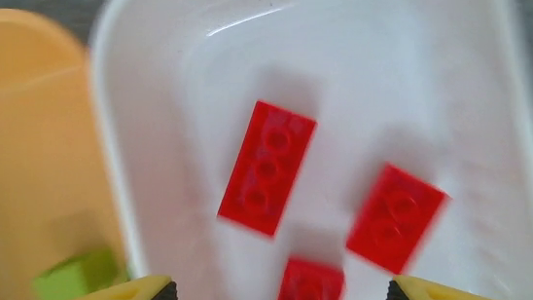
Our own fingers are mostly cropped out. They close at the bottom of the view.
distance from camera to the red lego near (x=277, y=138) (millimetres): 188
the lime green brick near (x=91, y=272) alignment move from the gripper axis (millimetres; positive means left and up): (107, -83)
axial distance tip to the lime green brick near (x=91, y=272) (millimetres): 93
